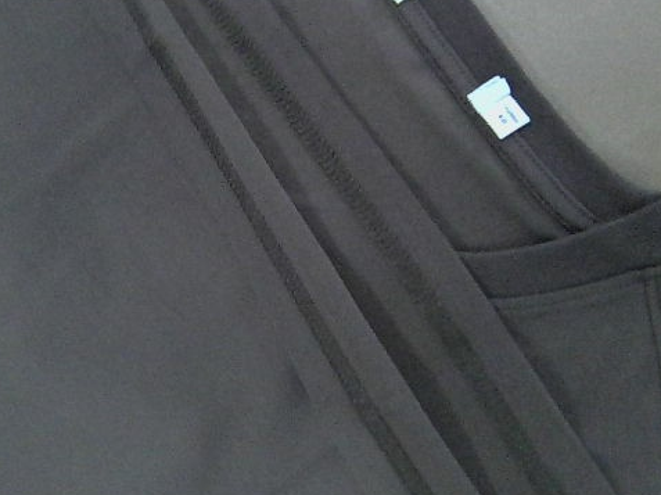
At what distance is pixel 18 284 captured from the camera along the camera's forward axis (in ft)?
0.85

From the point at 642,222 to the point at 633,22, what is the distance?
65 millimetres

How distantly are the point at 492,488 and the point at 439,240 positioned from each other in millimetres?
87

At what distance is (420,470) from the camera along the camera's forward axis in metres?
0.23

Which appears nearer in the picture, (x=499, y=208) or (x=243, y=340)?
(x=499, y=208)

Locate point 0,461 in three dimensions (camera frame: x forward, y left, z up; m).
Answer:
(0.267, 0.139, -0.090)

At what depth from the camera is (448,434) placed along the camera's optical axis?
228 millimetres

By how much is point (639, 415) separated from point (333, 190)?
4.94 inches

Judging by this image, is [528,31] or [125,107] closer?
[528,31]

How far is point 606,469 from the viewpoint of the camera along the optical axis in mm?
219

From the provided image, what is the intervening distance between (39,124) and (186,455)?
14.5 centimetres

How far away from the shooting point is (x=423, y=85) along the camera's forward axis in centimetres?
22.3

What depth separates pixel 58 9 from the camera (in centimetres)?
25.0

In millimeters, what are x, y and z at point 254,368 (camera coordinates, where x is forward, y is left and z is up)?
(240, 29, -45)

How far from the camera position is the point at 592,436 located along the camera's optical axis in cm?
21.9

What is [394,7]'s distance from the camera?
0.22 m

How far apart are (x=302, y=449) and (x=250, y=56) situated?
147 mm

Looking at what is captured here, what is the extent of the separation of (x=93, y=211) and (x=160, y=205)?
29mm

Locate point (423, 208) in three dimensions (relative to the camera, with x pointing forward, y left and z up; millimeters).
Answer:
(225, -32, 14)

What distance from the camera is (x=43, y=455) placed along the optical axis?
26.2 centimetres

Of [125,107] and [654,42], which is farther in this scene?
[125,107]
